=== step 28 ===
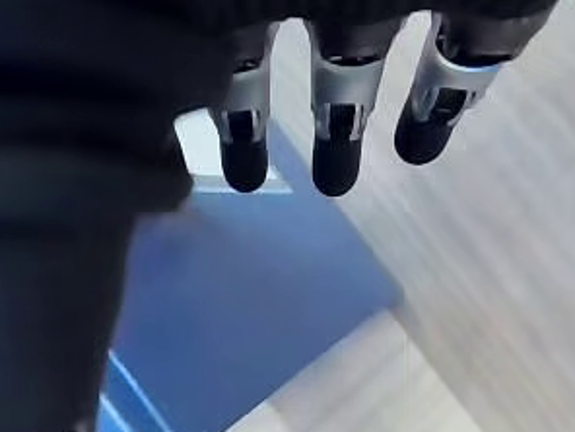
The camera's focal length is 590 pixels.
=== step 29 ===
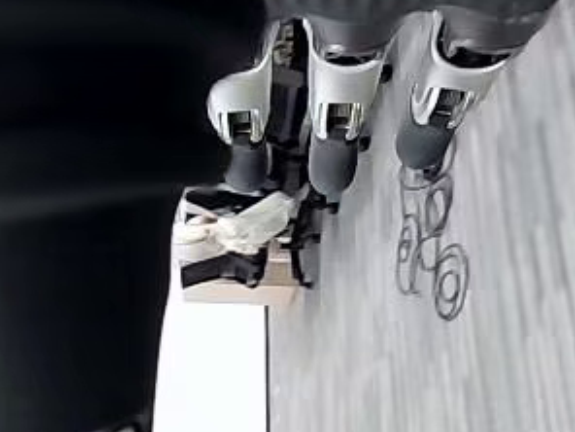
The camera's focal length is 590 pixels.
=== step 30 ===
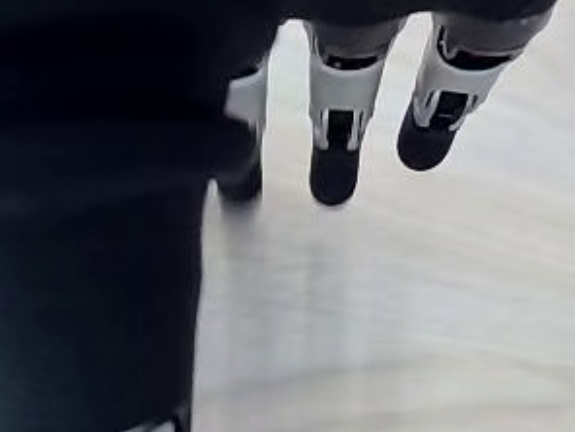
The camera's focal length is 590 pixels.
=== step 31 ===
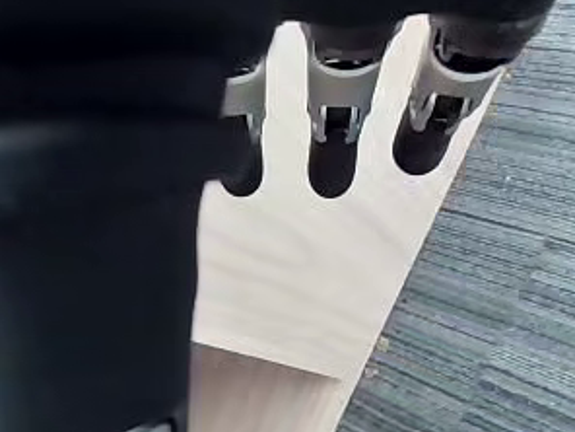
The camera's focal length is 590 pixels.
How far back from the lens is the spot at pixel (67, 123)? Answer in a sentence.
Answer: The camera sees the spot at pixel (67, 123) at a depth of 47 millimeters.
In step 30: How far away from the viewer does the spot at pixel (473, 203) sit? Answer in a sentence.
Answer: From where the picture was taken, the spot at pixel (473, 203) is about 233 millimeters away.
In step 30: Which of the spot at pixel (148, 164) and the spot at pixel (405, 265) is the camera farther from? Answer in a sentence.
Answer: Ranking the spot at pixel (148, 164) and the spot at pixel (405, 265) by depth, the farther comes out as the spot at pixel (405, 265).
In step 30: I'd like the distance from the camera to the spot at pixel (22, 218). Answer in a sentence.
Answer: The distance between the lens and the spot at pixel (22, 218) is 43 millimeters.
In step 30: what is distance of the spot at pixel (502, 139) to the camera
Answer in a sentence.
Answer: The spot at pixel (502, 139) sits 245 millimeters from the camera.
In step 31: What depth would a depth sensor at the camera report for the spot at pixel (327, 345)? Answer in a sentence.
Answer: Seen from the camera, the spot at pixel (327, 345) lies at a depth of 531 millimeters.
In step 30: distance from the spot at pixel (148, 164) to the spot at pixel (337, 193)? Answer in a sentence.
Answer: The distance separating the spot at pixel (148, 164) and the spot at pixel (337, 193) is roughly 132 millimeters.
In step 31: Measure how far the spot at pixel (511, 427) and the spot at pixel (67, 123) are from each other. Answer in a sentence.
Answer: The Euclidean distance from the spot at pixel (511, 427) to the spot at pixel (67, 123) measures 604 millimeters.
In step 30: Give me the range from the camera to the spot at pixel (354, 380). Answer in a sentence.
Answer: The spot at pixel (354, 380) appears at a camera distance of 194 millimeters.
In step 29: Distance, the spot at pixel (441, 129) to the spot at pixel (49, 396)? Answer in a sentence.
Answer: Taking depth into account, the spot at pixel (441, 129) and the spot at pixel (49, 396) are 148 millimeters apart.
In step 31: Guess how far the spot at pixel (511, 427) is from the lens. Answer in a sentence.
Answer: Seen from the camera, the spot at pixel (511, 427) lies at a depth of 562 millimeters.
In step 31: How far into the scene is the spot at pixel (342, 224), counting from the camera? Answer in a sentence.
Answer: The spot at pixel (342, 224) lies at roughly 482 millimeters from the camera.
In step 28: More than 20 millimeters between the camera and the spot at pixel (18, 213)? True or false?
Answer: True
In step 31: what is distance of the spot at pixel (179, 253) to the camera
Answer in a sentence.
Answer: The distance between the lens and the spot at pixel (179, 253) is 59 millimeters.
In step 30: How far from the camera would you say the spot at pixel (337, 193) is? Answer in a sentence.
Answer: The distance between the lens and the spot at pixel (337, 193) is 180 millimeters.
